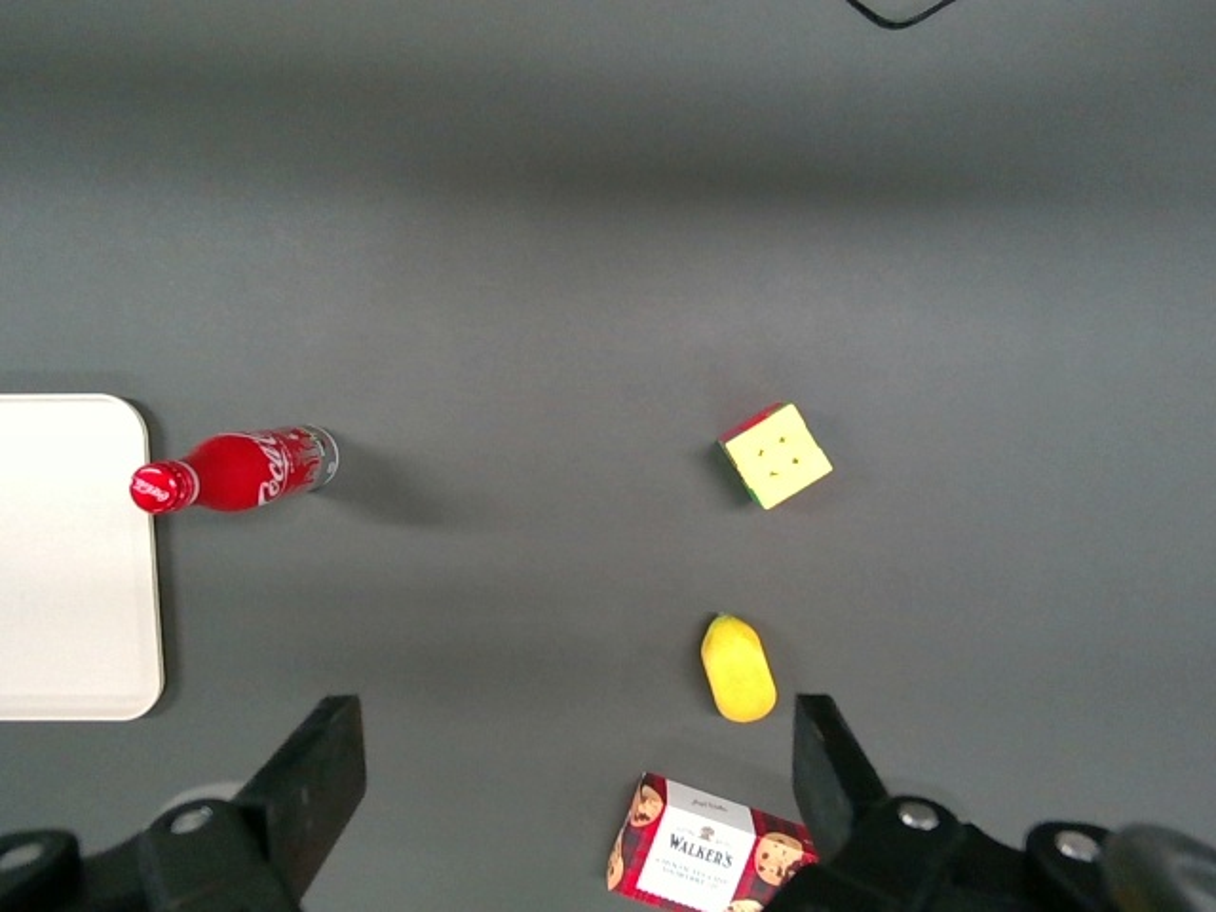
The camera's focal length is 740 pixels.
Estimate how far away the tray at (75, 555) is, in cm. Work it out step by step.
True size ~ 27.3 cm
Edge pixels: (82, 394), (82, 721)
Apparent size = 721 - 394 = 327 px
Depth = focal length * true size / apparent size = 740 * 27.3 / 327 = 61.8 cm
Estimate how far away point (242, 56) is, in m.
0.56
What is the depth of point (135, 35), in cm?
56.0
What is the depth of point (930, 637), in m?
0.60
